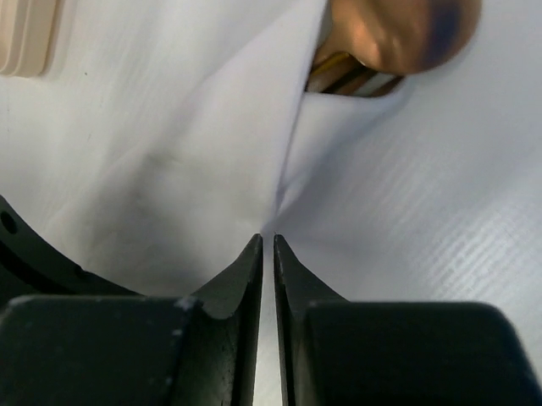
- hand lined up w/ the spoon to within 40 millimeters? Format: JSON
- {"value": false}
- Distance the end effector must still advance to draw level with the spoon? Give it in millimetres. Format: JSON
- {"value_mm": 36}
